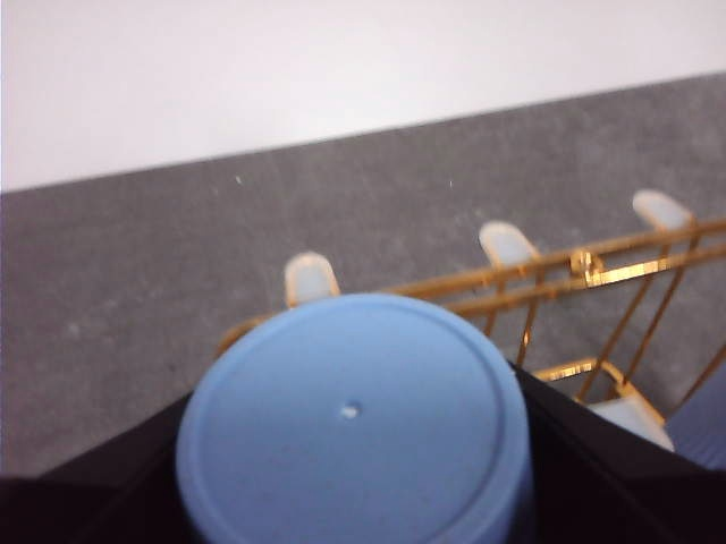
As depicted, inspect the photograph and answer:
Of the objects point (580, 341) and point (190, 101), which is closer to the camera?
point (580, 341)

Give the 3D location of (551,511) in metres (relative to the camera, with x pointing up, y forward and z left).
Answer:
(-0.046, 0.099, -0.035)

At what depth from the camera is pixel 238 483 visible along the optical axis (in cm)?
8.0

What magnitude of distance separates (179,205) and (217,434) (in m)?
0.458

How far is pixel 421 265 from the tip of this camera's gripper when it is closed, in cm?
30.8

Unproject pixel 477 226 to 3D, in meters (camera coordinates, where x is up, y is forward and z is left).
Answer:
(0.043, 0.477, -0.098)

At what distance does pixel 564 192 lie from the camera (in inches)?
20.39

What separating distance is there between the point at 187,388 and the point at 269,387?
280mm

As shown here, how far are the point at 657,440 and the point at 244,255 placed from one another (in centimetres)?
34.6

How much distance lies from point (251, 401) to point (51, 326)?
0.369 m

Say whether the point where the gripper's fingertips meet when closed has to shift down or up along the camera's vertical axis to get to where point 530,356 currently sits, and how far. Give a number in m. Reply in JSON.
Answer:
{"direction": "down", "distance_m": 0.032}

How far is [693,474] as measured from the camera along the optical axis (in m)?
0.070

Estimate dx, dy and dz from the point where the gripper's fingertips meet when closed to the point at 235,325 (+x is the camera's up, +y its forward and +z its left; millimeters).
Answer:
(-13, 254, 102)

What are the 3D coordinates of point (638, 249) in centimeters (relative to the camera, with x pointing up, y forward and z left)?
(0.9, 20.4, -10.5)

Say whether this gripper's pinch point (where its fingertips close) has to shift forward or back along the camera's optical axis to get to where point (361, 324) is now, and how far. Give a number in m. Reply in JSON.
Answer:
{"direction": "back", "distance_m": 0.033}

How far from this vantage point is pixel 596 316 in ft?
1.285

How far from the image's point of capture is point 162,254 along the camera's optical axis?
1.473ft

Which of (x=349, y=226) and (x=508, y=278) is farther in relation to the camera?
(x=349, y=226)

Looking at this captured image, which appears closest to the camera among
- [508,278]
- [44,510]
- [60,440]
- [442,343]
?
[44,510]

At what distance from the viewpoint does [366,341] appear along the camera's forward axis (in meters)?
0.097

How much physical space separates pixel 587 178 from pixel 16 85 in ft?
1.811

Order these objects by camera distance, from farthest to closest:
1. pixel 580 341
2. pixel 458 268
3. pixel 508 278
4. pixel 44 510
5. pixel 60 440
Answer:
pixel 458 268, pixel 580 341, pixel 60 440, pixel 508 278, pixel 44 510

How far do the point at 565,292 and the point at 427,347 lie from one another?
96 mm

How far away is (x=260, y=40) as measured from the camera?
0.510m

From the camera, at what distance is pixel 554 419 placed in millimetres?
97

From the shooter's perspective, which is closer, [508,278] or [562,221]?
[508,278]

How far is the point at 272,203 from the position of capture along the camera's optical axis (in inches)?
19.96
